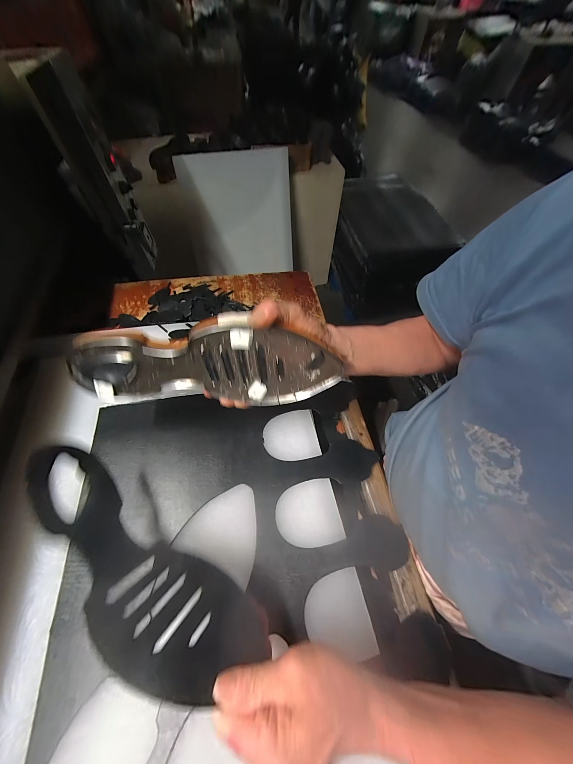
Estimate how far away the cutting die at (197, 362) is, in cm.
30.0
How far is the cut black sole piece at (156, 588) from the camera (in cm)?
24.2
